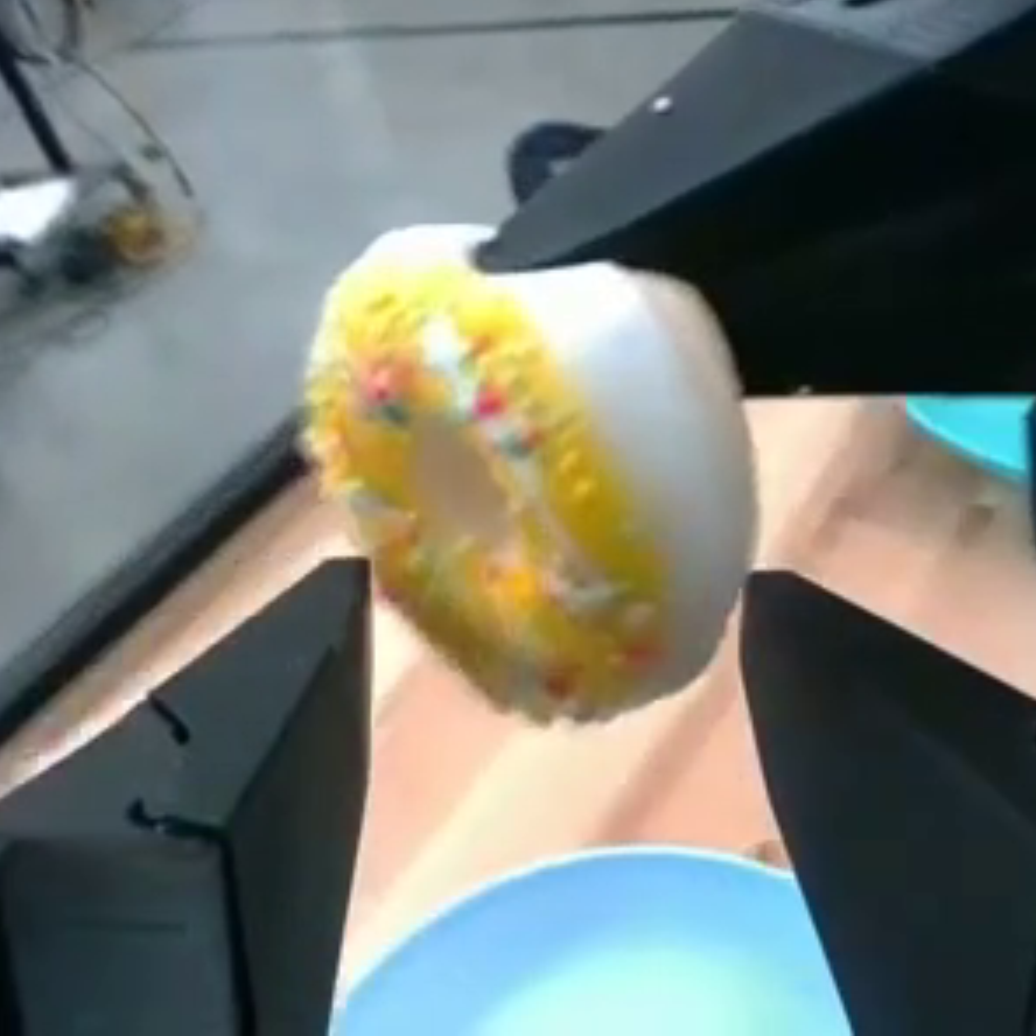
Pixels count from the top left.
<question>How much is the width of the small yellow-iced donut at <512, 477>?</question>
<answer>About 4.1 centimetres, judging by the image.</answer>
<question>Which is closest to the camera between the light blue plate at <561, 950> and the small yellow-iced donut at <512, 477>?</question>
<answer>That's the small yellow-iced donut.</answer>
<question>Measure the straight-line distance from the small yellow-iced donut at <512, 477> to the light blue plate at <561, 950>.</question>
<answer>Around 24.9 centimetres.</answer>
